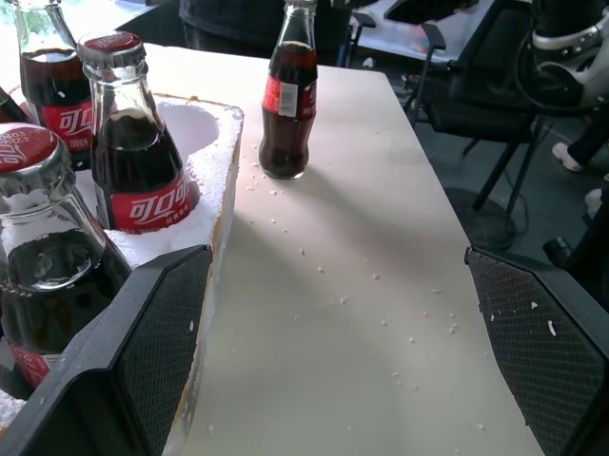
Tell me the distance from the camera to the surface at column 548, row 397.
A. 292 mm
B. 142 mm
C. 601 mm
D. 69 mm
Answer:
D.
Let me check the distance from the surface at column 377, row 307 to the surface at column 100, row 179.
A. 216 mm
B. 414 mm
C. 791 mm
Answer:
A.
I want to know how far the surface at column 364, row 231 is from the camera.
A. 369 mm
B. 684 mm
Answer:
A.
